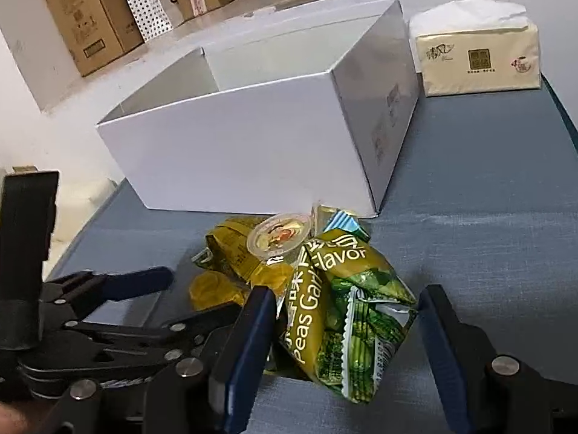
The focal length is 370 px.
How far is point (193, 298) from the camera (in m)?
0.236
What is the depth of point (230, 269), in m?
0.246
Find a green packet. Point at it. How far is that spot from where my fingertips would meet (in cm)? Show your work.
Where the fingertips would meet: at (346, 302), depth ≈ 12.9 cm
Green packet: at (352, 312), depth ≈ 10.4 cm
Forward = object depth − fingertip depth = 10.4 − 12.9 = -2.5 cm
Right of the fingertips ≈ 0.1 cm
Down from the fingertips ≈ -0.4 cm
Total distance = √(forward² + right² + down²) = √((-2.5)² + 0.1² + (-0.4)²) = 2.5 cm
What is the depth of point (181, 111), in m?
0.265
